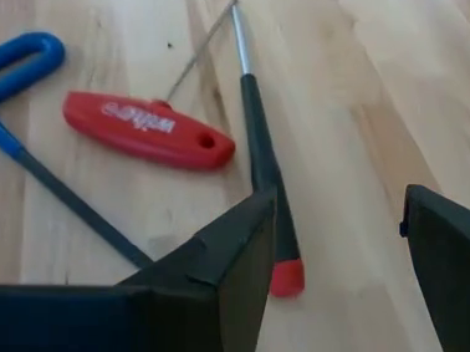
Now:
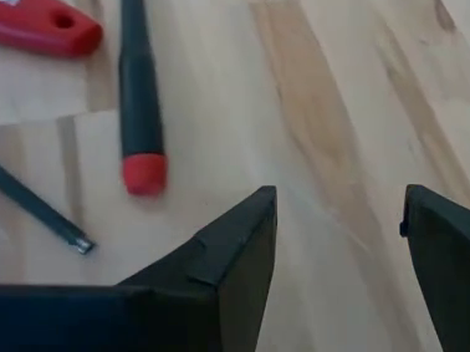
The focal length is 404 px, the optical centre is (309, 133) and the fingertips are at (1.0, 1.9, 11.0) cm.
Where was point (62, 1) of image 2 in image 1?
[203, 124]
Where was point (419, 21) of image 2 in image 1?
out of view
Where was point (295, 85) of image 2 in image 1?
[398, 181]
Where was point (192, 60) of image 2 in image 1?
[308, 166]
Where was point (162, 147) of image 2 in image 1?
[298, 254]
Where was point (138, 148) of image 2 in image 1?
[280, 257]
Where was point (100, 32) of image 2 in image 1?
[233, 148]
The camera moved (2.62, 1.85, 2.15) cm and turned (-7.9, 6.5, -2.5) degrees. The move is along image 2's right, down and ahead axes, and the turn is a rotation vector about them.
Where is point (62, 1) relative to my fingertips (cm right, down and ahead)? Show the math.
In image 1: (203, 124)
Lens distortion: small
Without the rotation = (203, 124) rotated by (7.9, -6.5, 2.5) degrees = (152, 60)
Parallax in x = 152 − 62 = 90 px
Pixels from centre = 152 − 309 = -157 px
Depth = (focal length × move right − pixels from centre × move ahead) ÷ parallax = (404 × 2.62 − (-157) × 2.15) ÷ 90 = (1058.48 − (-337.55)) ÷ 90 = 1396.03 ÷ 90 = 15.5 cm
Right of the camera = (x − centre x) × depth ÷ focal length = (62 − 309) × 15.5 ÷ 404 = -9.5 cm
Down from the camera = (y − centre y) × depth ÷ focal length = (1 − 133) × 15.5 ÷ 404 = -5.1 cm
From the fingertips = (right, down, depth) − fingertips = (-9.5, -5.1, 15.5) − (1.0, 1.9, 11.0) = (-10.5, -7.0, 4.5) cm
Between the fingers? no
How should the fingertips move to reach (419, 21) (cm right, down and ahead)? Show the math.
In image 1: out of view, so can't triangulate
Depth ≈ 21.7 cm
Right of the camera = (x − centre x) × depth ÷ focal length = (419 − 309) × 21.7 ÷ 404 = 5.9 cm
Down from the camera = (y − centre y) × depth ÷ focal length = (21 − 133) × 21.7 ÷ 404 = -6.0 cm
From the fingertips = (right, down, depth) − fingertips = (5.9, -6.0, 21.7) − (1.0, 1.9, 11.0) = (4.9, -7.9, 10.7) cm
Between the fingers? no
